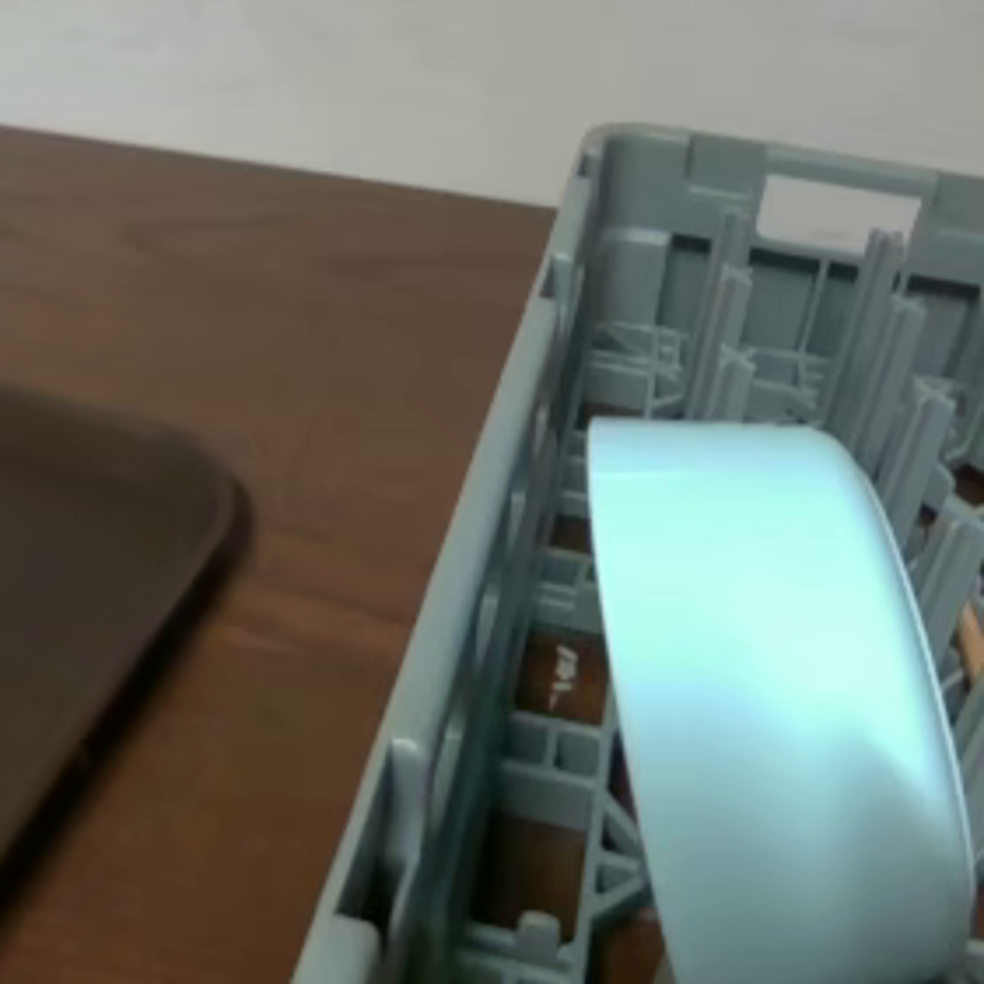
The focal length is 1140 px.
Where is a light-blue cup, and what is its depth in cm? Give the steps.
Pixel: (772, 677)
Edge pixels: (623, 730), (932, 668)
Size in the image = sqrt((932 - 623)^2 + (730 - 668)^2) = 315 px
True size ≈ 5.0 cm
Distance = focal length * true size / size in the image = 1140 * 5.0 / 315 = 18.1 cm
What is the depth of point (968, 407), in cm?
43.9
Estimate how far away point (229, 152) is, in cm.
63.7
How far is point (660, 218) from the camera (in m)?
0.453
